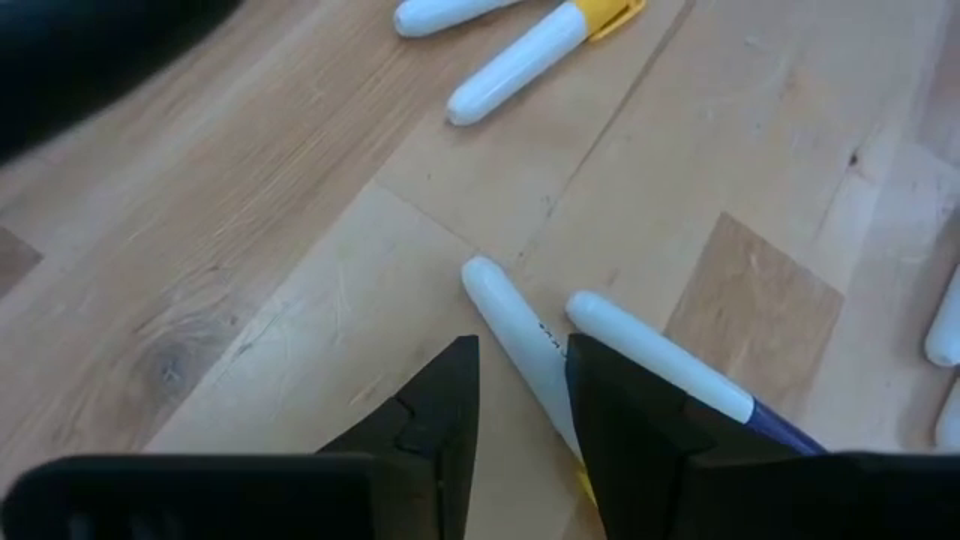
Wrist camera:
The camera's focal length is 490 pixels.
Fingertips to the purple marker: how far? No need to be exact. approx. 0.02m
